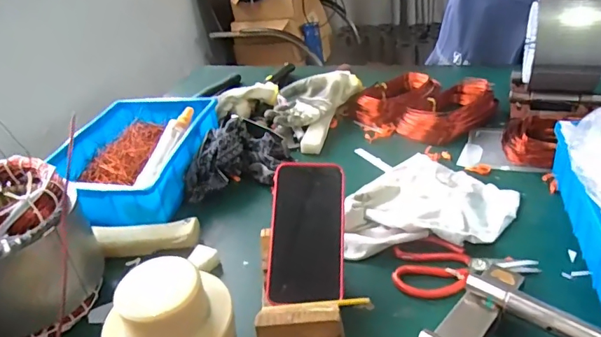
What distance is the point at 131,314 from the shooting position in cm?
39.2

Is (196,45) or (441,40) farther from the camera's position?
(196,45)

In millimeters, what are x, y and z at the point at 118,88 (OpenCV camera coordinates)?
(-596, -263, 1577)

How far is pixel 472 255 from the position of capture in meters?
0.573

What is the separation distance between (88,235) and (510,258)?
1.634ft

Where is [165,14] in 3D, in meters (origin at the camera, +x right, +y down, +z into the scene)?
(-0.465, -0.533, 1.660)

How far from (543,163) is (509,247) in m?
0.195

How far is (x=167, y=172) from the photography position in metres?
0.666

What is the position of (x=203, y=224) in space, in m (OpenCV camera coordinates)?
(-0.134, 0.078, 0.667)

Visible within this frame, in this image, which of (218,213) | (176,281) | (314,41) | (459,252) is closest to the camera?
(176,281)

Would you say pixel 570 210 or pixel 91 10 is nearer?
pixel 570 210

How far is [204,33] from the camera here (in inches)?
72.36

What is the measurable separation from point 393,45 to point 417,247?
228.5 centimetres

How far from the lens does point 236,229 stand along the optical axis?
0.660m

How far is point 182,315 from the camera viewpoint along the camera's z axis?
0.391 meters

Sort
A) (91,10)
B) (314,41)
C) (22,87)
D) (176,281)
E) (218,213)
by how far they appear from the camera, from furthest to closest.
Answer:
1. (314,41)
2. (91,10)
3. (22,87)
4. (218,213)
5. (176,281)

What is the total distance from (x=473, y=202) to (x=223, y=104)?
473 millimetres

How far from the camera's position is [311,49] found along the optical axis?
180.8 cm

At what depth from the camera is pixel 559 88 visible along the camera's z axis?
2.524ft

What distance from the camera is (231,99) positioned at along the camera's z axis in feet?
2.940

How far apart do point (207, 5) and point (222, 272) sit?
1.422m

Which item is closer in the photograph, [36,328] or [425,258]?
[36,328]

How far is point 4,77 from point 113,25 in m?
0.405
